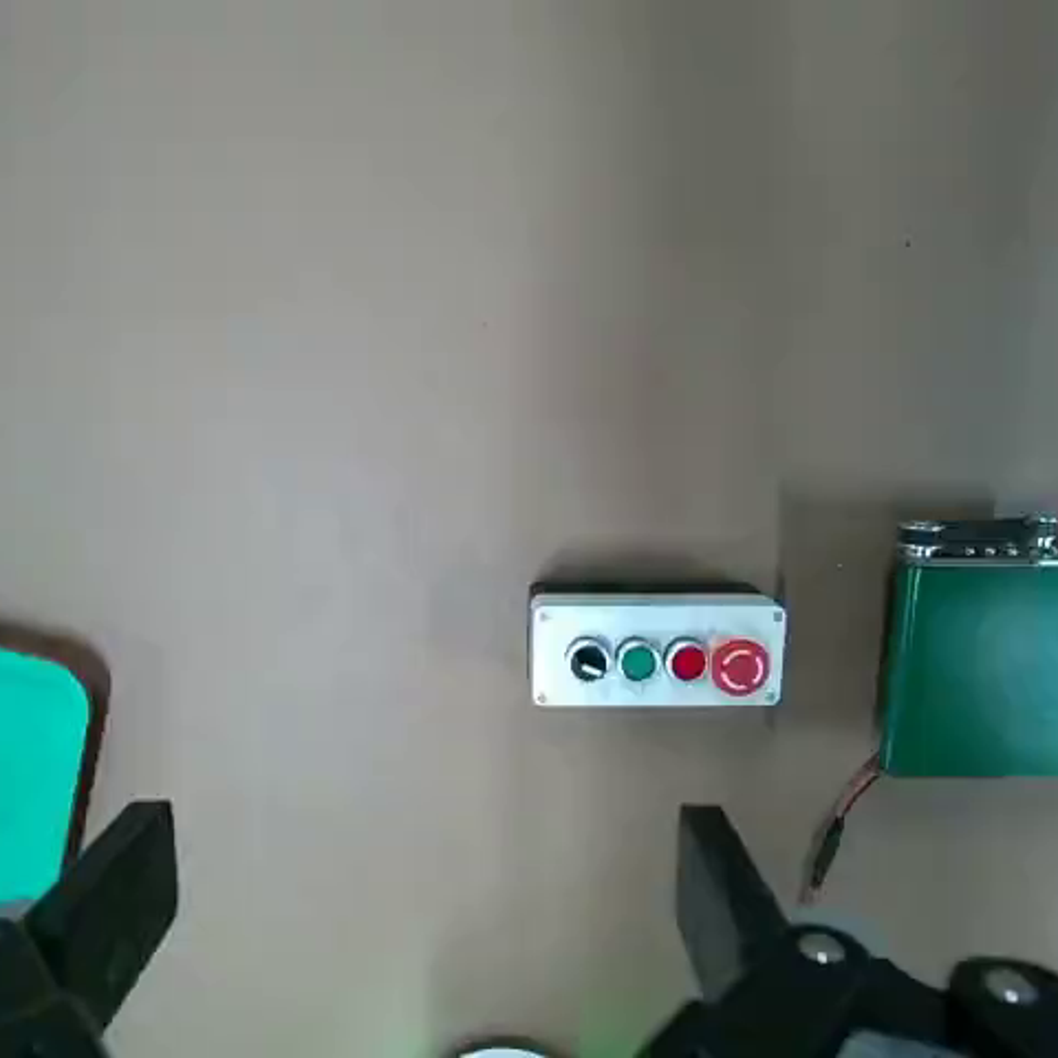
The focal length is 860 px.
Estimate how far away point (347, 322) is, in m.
0.60
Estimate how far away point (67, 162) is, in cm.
58.3
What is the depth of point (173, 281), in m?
0.60
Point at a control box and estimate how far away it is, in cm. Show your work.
Position in the image: (602, 649)
Edges: (530, 649), (783, 649)
Span in pixels = 783 - 530 = 253 px
Actual span ≈ 17.1 cm
Distance = focal length * actual span / span in pixels = 860 * 17.1 / 253 = 58.1 cm
